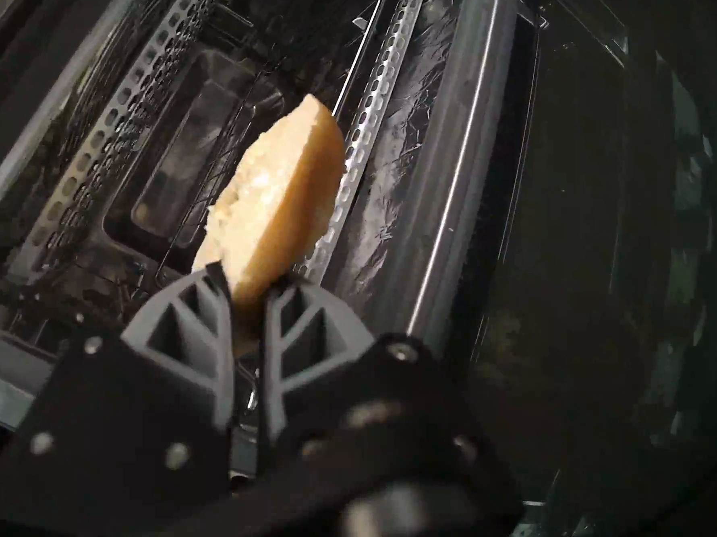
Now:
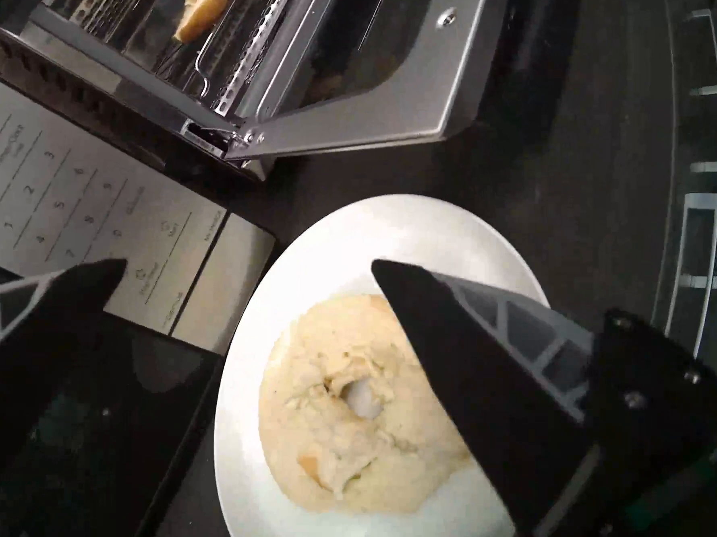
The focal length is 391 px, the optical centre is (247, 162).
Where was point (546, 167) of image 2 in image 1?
out of view
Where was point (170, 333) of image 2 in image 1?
out of view
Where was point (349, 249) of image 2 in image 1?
out of view
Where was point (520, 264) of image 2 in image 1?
out of view
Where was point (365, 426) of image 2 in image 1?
out of view
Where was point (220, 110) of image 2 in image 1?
hidden
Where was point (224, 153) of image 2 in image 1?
hidden
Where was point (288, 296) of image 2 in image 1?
out of view
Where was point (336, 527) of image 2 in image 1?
out of view
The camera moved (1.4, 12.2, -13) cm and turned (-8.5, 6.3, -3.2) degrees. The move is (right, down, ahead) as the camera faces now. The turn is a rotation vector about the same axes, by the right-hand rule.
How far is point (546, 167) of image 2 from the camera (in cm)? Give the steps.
In image 1: out of view, so can't triangulate
Depth ≈ 15.4 cm
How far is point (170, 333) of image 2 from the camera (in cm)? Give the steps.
In image 1: out of view, so can't triangulate
Depth ≈ 22.8 cm
